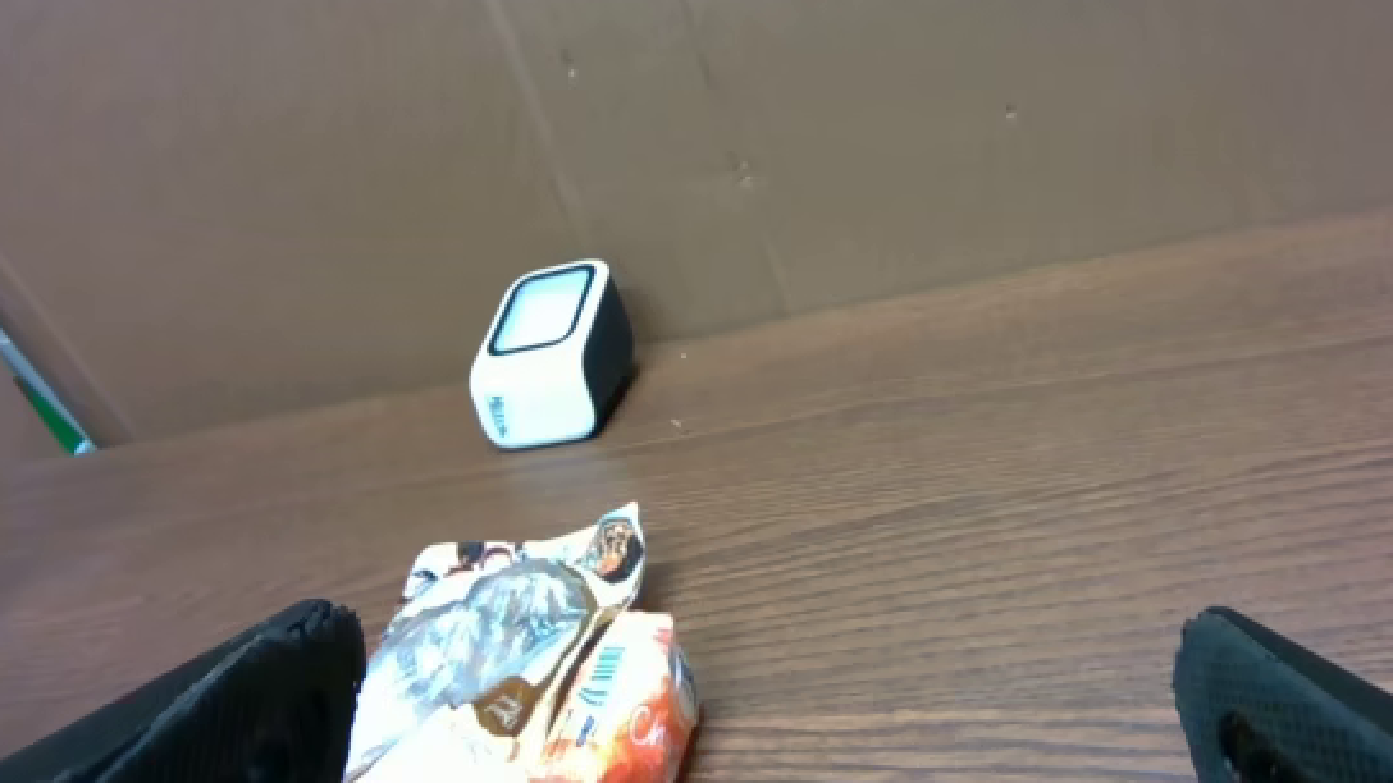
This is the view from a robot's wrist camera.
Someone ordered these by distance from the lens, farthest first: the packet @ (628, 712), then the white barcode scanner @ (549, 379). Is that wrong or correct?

Wrong.

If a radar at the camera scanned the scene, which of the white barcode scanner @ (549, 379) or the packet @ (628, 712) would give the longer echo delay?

The white barcode scanner.

